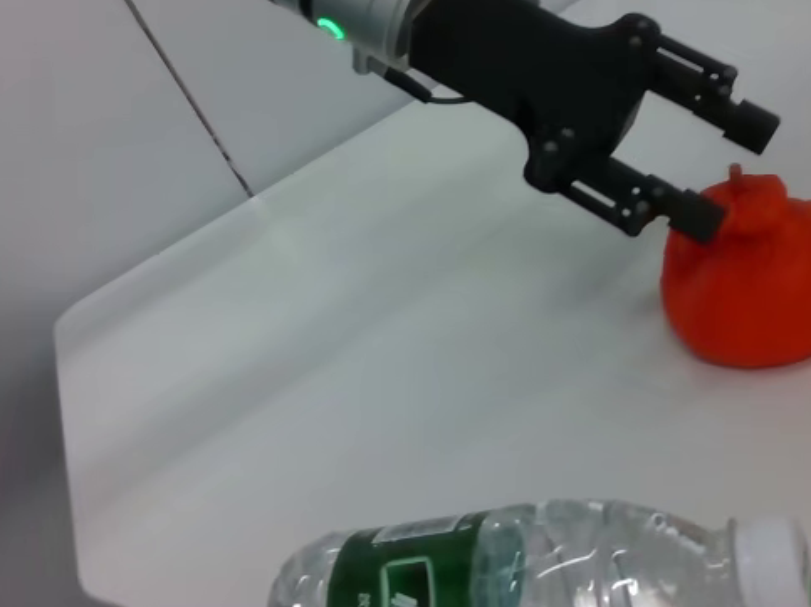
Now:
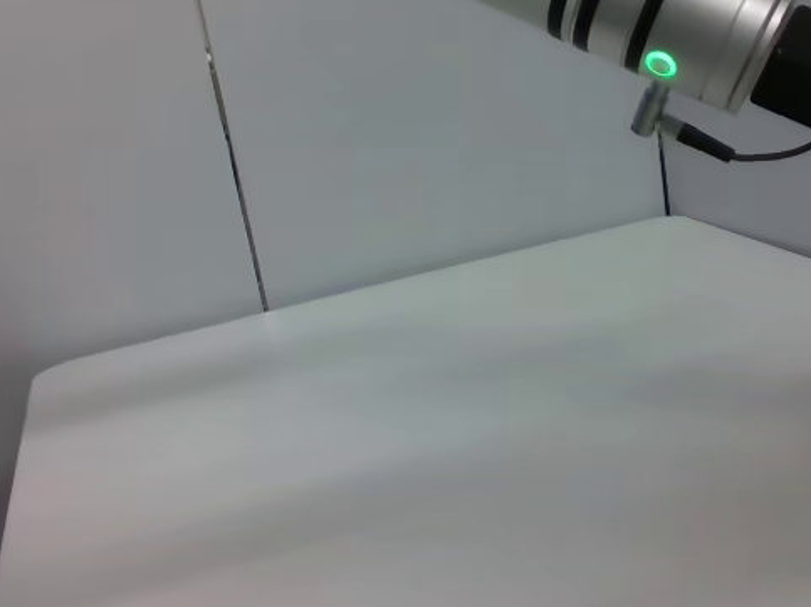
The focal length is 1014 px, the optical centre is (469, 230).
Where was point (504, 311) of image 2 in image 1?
[476, 130]
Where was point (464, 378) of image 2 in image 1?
[452, 211]
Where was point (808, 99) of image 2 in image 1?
moved
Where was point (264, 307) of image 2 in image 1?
[248, 193]
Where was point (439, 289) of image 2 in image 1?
[409, 125]
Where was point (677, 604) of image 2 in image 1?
[688, 378]
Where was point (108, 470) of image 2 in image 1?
[148, 394]
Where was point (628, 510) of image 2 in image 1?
[629, 300]
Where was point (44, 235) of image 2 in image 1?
[13, 189]
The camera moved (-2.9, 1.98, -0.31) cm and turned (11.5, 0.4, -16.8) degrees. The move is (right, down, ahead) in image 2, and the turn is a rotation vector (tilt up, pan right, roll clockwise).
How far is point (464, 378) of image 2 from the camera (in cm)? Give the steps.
In image 1: (452, 211)
Lens distortion: small
With the camera's turn undone = (452, 211) rotated by (-11.5, -0.4, 16.8) degrees = (421, 408)
Shift in x = 421 - 464 = -43 px
Pixels from centre = 421 - 469 = -48 px
Depth = (focal length * move right - pixels from centre * move ahead) / shift = (1014 * (-2.9) - (-48) * (-0.31)) / (-43) = (-2940.6 - 14.88) / (-43) = -2955.48 / (-43) = 68.7 cm
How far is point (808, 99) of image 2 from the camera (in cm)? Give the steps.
In image 1: it moved, so can't triangulate
Depth by eye ~ 41.2 cm
